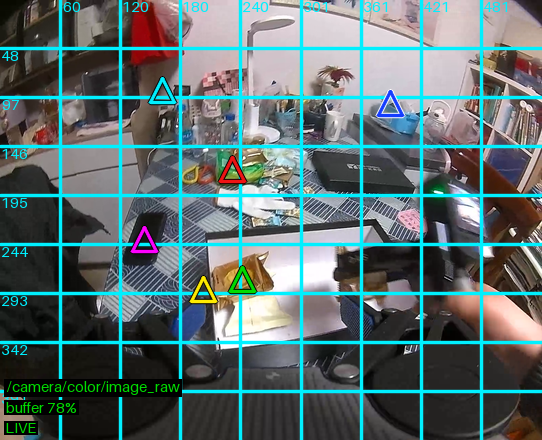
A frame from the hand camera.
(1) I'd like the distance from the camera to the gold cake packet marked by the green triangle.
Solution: Roughly 38.3cm.
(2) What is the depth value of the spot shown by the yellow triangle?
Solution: Roughly 45.3cm.
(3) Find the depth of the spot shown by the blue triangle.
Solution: Roughly 108.6cm.
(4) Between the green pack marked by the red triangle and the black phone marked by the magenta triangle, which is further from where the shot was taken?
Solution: The green pack.
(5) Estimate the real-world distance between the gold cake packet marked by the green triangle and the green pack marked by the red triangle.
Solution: Roughly 39.0cm.
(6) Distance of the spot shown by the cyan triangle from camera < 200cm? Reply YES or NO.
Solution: YES.
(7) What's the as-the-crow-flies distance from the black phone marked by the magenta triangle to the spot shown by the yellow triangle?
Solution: Roughly 19.2cm.
